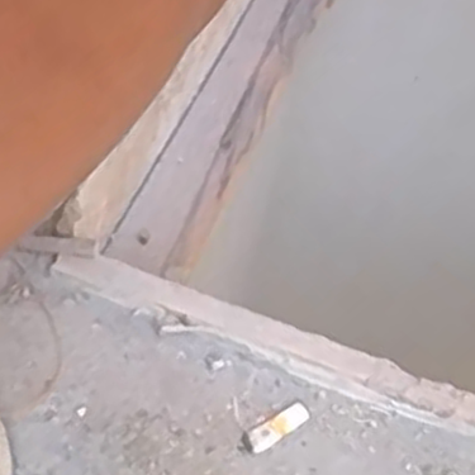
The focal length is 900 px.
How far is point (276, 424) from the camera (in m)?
0.46
